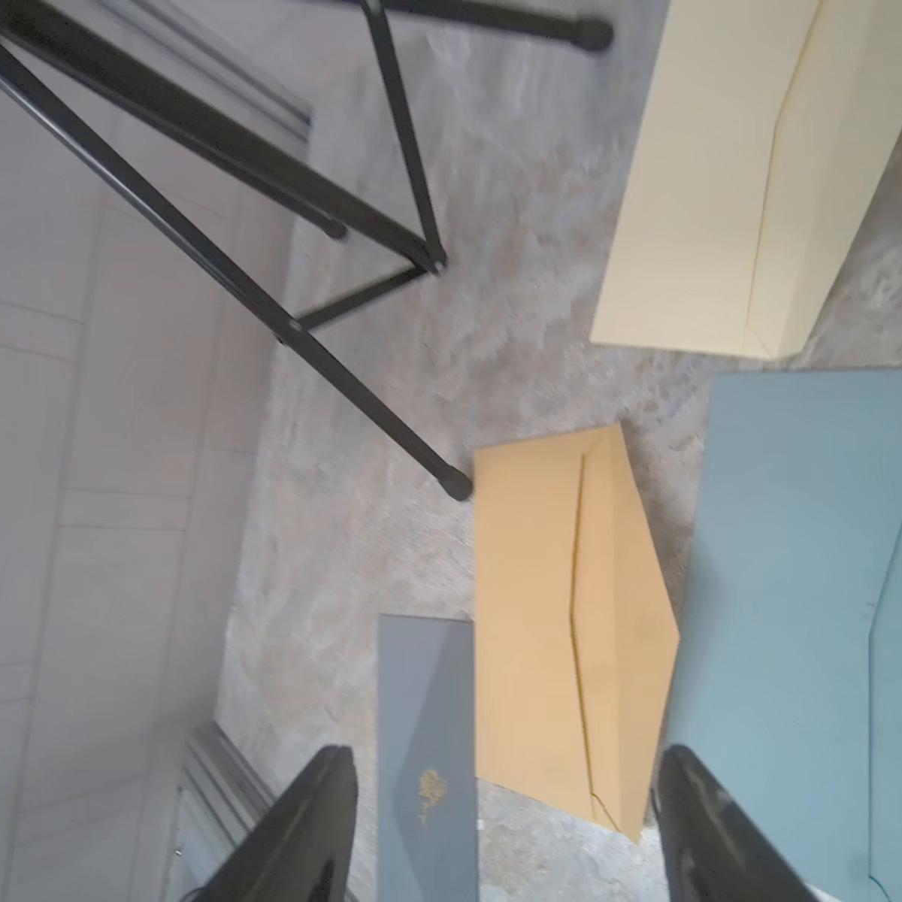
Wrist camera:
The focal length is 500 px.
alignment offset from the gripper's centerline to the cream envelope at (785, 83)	147 millimetres right / 143 millimetres up
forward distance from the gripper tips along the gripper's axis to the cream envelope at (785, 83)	260 millimetres
